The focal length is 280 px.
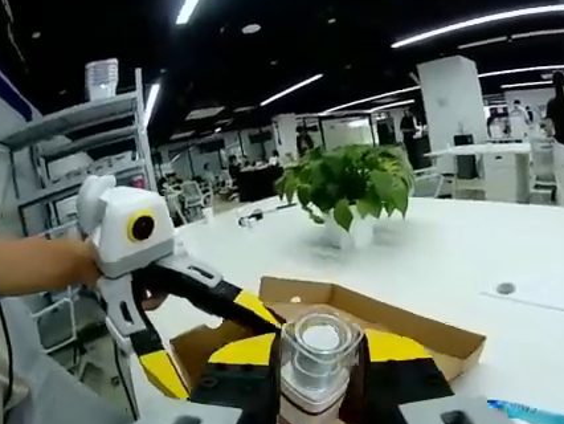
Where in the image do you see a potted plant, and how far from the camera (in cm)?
(351, 184), 67.9 cm

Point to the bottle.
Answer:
[315, 384]

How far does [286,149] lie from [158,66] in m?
3.26

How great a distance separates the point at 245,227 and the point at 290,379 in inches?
47.22

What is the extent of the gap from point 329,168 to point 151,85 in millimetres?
4285

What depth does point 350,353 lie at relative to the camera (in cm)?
9.5

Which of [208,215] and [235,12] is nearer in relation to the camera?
[208,215]

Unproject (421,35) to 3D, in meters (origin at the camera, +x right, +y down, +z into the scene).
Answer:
(1.965, -2.650, 3.142)

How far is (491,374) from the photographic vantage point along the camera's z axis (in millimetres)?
230

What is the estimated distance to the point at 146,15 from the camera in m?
2.07

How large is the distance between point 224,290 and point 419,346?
184 mm

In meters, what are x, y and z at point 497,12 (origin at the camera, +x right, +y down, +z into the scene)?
(2.641, -2.634, 2.073)

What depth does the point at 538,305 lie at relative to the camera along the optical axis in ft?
0.96

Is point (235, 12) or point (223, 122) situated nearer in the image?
point (235, 12)

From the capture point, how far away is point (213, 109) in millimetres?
5672

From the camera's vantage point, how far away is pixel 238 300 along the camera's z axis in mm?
231

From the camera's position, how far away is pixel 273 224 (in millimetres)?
1238

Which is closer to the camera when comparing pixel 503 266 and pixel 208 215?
pixel 503 266

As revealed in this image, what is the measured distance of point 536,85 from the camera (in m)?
3.50
